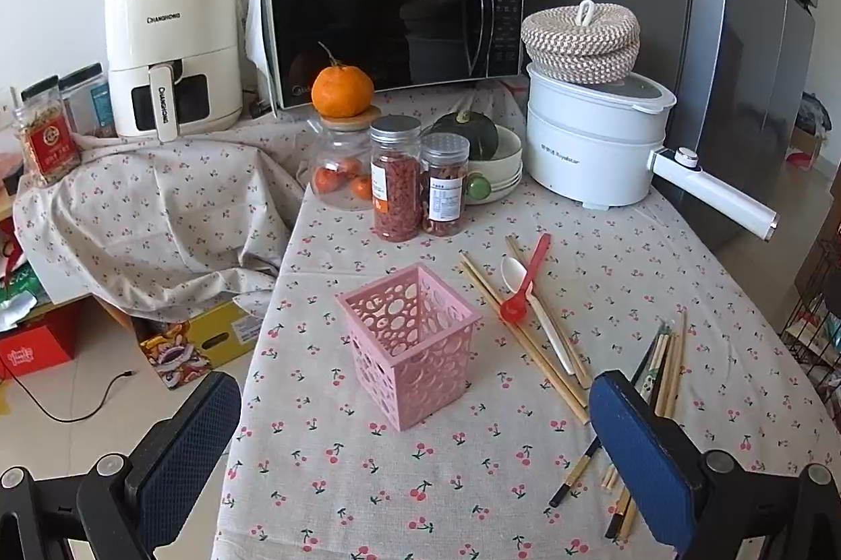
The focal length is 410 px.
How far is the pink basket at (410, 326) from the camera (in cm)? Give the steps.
Actual size ≈ 11.6 cm
Opposite edges: (391, 275), (443, 406)
Size in the image = √((443 - 391)² + (406 - 275)²) = 141 px
Depth = focal length · actual size / size in the image = 410 · 11.6 / 141 = 33.7 cm
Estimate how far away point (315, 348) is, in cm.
38.8
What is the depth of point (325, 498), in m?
0.27
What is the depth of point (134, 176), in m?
0.53
